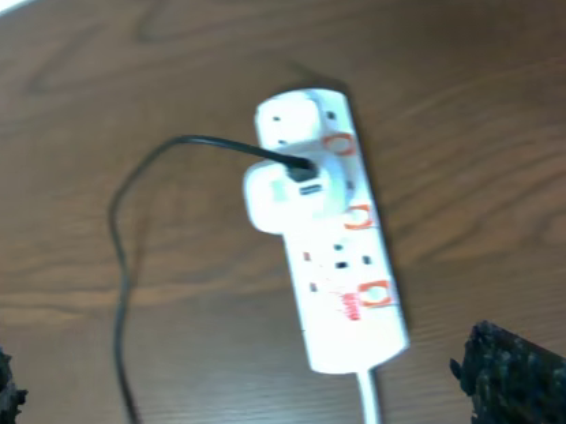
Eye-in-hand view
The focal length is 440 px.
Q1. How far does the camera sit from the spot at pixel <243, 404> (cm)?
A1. It's 34.4 centimetres away.

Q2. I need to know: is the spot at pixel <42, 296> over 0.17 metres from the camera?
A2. Yes

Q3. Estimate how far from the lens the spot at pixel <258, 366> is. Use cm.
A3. Estimated at 34.7 centimetres.

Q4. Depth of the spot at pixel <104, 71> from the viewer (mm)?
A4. Close to 419 millimetres.

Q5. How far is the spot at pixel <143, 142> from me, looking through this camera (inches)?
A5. Around 15.7 inches.

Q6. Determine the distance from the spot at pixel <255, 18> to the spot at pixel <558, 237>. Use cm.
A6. About 28.8 centimetres, straight-line.

